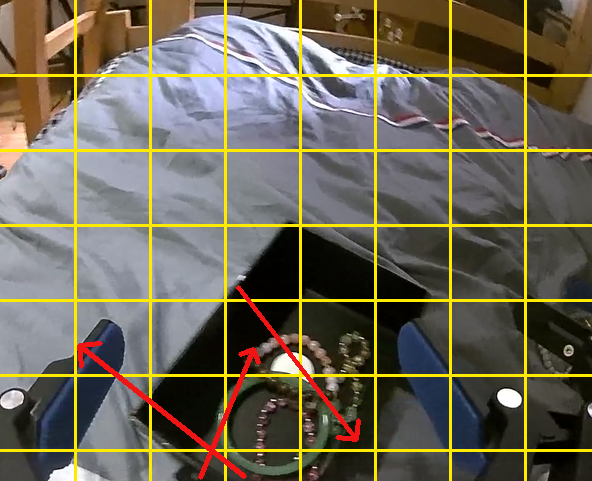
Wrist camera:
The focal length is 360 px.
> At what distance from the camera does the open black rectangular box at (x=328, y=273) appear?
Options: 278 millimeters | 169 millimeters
278 millimeters
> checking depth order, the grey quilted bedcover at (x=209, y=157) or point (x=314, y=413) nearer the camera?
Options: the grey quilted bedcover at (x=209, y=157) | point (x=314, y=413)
point (x=314, y=413)
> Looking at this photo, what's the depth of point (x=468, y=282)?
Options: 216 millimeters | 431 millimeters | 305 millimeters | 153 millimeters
305 millimeters
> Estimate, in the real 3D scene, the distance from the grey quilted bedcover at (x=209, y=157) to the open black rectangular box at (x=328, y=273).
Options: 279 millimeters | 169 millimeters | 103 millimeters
169 millimeters
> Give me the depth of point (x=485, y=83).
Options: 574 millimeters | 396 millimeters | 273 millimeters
574 millimeters
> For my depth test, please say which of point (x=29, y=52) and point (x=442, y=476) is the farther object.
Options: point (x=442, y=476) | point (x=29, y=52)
point (x=29, y=52)
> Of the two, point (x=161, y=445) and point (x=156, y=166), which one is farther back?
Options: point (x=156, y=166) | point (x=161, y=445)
point (x=156, y=166)
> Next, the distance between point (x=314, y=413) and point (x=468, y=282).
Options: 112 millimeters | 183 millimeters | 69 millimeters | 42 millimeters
183 millimeters
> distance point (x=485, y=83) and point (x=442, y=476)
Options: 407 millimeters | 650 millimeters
650 millimeters
